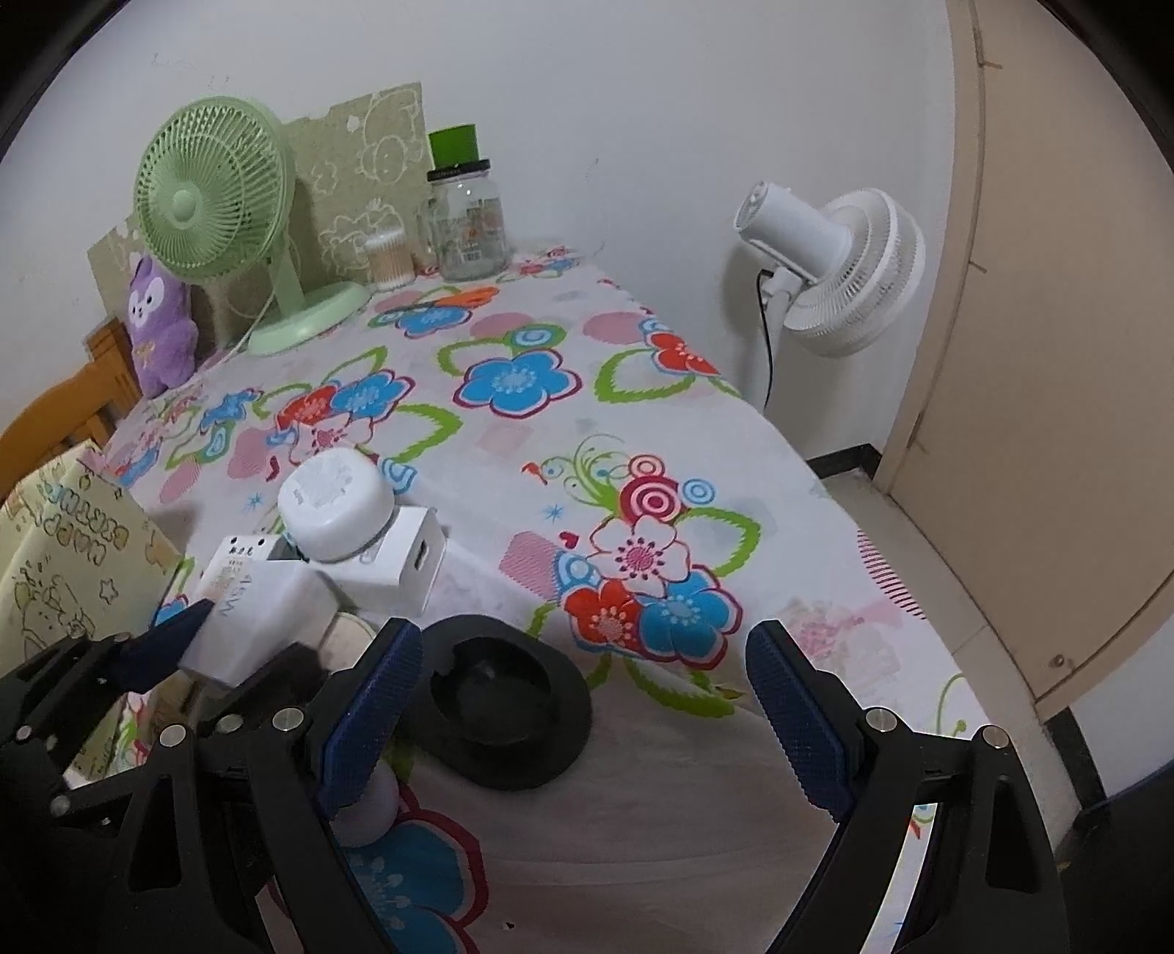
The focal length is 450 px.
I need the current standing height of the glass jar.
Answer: approximately 4.9 in
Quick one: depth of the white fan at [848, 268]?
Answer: approximately 18.3 in
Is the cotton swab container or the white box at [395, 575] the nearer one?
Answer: the white box
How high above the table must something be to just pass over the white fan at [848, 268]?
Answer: approximately 3.5 in
